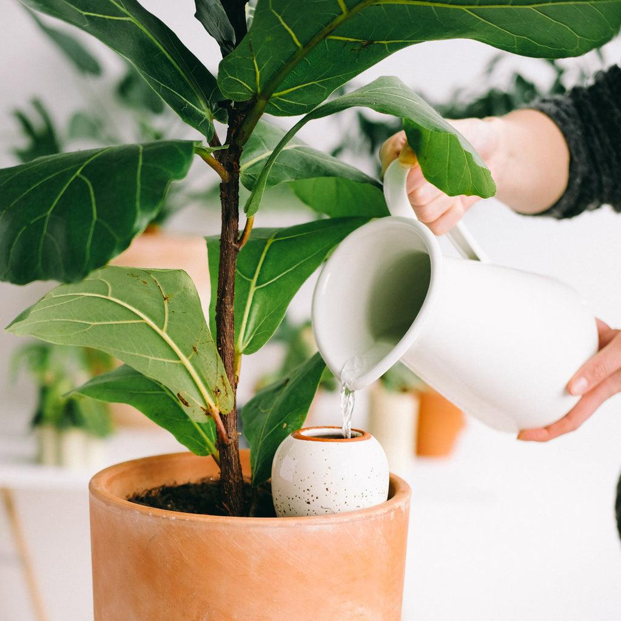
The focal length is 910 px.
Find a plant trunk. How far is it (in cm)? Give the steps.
Location: (228, 326)
Opposite edges: (231, 146), (231, 512)
Size in the image = 512 - 146 = 366 px
Physical size ≈ 27.3 cm
Depth = focal length · physical size / size in the image = 910 · 27.3 / 366 = 67.9 cm
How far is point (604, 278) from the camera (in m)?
1.63
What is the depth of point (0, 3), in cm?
154.2
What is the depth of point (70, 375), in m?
1.43
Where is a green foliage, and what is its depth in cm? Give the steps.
Location: (139, 331)
Opposite edges: (52, 290), (229, 385)
Size in the image = √((229 - 52)² + (385 - 290)²) = 201 px
Physical size ≈ 14.4 cm
Depth = focal length · physical size / size in the image = 910 · 14.4 / 201 = 65.2 cm
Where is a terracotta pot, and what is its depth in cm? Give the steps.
Location: (437, 424)
Opposite edges: (437, 456), (438, 392)
Size in the image = √((438 - 437)² + (456 - 392)²) = 64 px
Physical size ≈ 10.4 cm
Depth = focal length · physical size / size in the image = 910 · 10.4 / 64 = 147.9 cm
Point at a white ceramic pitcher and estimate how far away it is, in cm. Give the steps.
Location: (450, 321)
Opposite edges: (324, 266), (572, 373)
Size in the image = √((572 - 324)² + (373 - 266)²) = 270 px
Physical size ≈ 21.7 cm
Depth = focal length · physical size / size in the image = 910 · 21.7 / 270 = 73.1 cm
